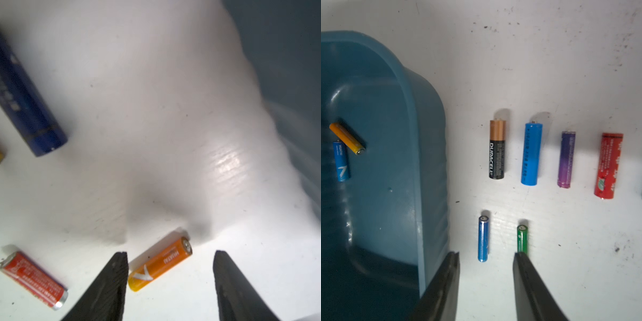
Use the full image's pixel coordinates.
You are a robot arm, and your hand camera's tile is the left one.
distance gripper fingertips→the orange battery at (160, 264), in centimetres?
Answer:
About 1.2 cm
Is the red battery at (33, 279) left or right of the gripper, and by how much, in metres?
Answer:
0.081 m left
